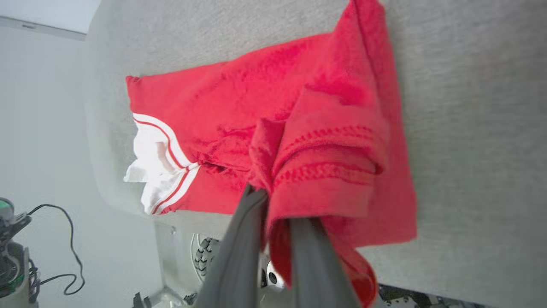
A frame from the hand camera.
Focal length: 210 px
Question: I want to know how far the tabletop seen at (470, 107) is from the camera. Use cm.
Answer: approx. 10.4 cm

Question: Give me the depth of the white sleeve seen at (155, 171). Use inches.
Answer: approx. 10.7 in

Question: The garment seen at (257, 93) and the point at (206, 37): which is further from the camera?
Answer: the point at (206, 37)

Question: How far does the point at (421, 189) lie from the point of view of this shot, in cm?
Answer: approx. 12.5 cm

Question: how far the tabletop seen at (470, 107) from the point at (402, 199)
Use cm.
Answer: approx. 6.2 cm

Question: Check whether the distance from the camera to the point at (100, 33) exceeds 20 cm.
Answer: yes

